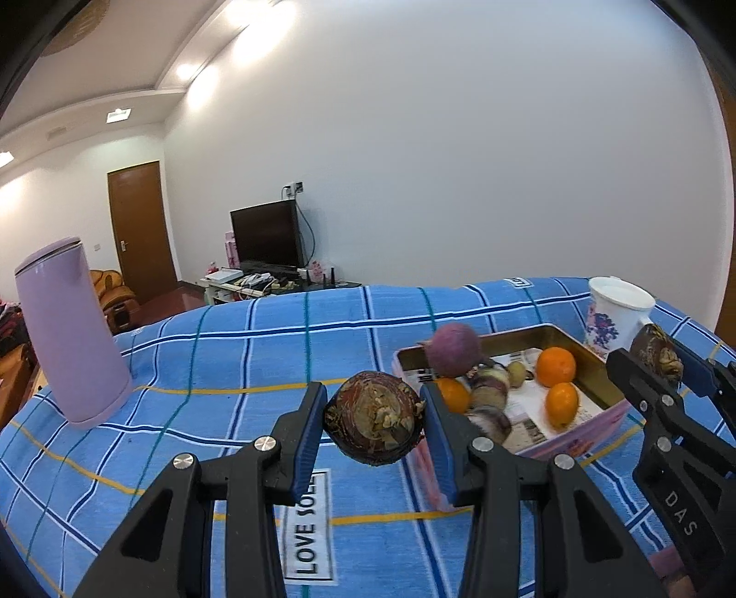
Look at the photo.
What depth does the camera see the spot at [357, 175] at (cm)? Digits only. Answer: 142
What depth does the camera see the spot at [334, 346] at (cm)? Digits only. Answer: 33
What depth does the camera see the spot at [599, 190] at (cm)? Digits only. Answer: 77
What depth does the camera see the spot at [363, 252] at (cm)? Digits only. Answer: 160
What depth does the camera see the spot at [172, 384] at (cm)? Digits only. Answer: 30
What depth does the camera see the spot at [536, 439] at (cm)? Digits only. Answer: 20
